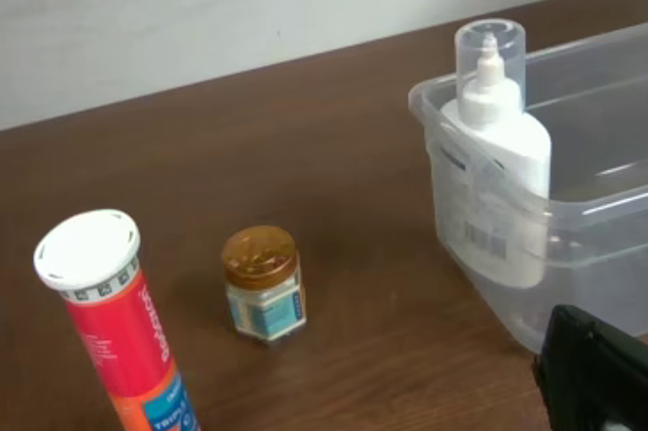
Input: Which way does the white bottle near (501, 238) travel if it's shoved inward, toward the photo's middle, left or right?
A: left B: right
Output: A
Input: If a lamp at the camera lit two equally pale objects, which would get more light, the white bottle near (501, 238) or the white cap near (86, 249)?
A: the white cap B: the white bottle
Output: A
Input: If the white bottle near (501, 238) and the white cap near (86, 249) were both pushed rightward across the camera's view, which of the white cap near (86, 249) or the white bottle near (501, 238) would be in the lead?
A: the white bottle B: the white cap
Output: A
